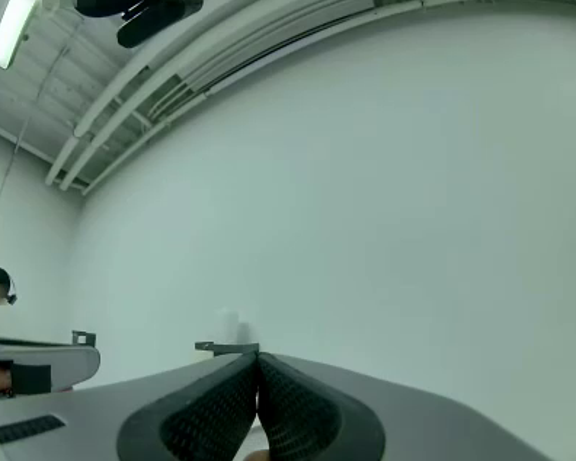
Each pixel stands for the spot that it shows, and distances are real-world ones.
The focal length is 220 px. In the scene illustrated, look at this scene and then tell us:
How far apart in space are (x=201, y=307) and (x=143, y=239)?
2.020 feet

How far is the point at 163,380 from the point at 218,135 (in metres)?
1.203

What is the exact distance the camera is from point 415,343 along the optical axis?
43.0 cm

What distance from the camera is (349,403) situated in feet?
0.196

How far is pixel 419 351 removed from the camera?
420 mm

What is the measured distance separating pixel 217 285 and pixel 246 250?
15.8 cm

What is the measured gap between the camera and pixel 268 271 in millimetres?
656

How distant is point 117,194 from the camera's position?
145.8cm

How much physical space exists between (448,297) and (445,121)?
55.0 centimetres

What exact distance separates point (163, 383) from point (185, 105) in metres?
1.611

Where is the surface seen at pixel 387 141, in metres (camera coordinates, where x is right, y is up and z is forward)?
(0.323, 0.287, 0.671)

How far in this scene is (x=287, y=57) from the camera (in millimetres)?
1170

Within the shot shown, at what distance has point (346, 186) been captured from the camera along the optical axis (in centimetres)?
66.5

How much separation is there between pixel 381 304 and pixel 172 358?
726mm

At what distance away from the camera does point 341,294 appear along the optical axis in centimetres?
54.5

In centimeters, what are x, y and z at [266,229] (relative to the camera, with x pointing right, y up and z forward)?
(-6.9, 0.5, 71.9)

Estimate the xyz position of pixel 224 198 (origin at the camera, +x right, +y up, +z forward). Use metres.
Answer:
(-0.254, 0.132, 0.866)

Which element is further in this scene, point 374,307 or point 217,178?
point 217,178

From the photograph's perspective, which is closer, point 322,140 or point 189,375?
point 189,375

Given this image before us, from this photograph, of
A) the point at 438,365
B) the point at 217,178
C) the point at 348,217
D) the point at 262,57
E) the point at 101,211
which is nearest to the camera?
the point at 438,365

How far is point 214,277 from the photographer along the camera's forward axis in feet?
2.388

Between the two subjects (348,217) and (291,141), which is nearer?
(348,217)

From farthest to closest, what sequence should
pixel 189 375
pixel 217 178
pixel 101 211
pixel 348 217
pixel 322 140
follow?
pixel 101 211
pixel 217 178
pixel 322 140
pixel 348 217
pixel 189 375
